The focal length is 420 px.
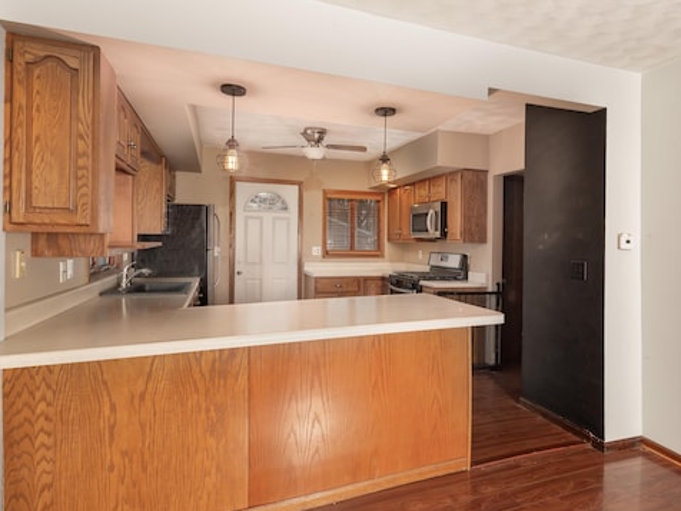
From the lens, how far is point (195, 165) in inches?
188

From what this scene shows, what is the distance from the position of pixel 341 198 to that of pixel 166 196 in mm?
2490

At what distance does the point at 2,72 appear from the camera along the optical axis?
5.68ft

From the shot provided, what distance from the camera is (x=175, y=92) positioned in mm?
2421

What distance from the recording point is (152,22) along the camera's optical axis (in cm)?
183

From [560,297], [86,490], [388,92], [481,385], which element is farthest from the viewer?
[481,385]

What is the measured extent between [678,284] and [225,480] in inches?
108

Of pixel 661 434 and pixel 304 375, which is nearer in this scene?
pixel 304 375

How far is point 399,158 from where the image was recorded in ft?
16.9

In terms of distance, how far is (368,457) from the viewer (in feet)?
7.25

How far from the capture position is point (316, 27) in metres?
2.04

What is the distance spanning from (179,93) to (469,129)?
9.47ft

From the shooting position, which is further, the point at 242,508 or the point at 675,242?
the point at 675,242

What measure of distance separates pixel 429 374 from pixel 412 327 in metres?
0.41

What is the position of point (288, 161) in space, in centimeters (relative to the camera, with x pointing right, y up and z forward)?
(-68, 127, 577)

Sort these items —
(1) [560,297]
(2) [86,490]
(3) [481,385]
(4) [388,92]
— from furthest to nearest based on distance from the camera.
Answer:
(3) [481,385], (1) [560,297], (4) [388,92], (2) [86,490]

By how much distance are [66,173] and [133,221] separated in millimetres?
1048

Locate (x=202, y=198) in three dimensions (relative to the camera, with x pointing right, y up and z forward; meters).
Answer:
(-1.71, 0.72, 5.49)

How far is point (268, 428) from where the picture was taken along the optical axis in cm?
204

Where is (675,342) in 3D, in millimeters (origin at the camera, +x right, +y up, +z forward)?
(2049, -533, 2402)

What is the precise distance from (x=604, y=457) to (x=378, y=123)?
8.51 ft

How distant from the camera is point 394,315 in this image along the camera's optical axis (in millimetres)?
2240

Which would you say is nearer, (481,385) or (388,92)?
(388,92)
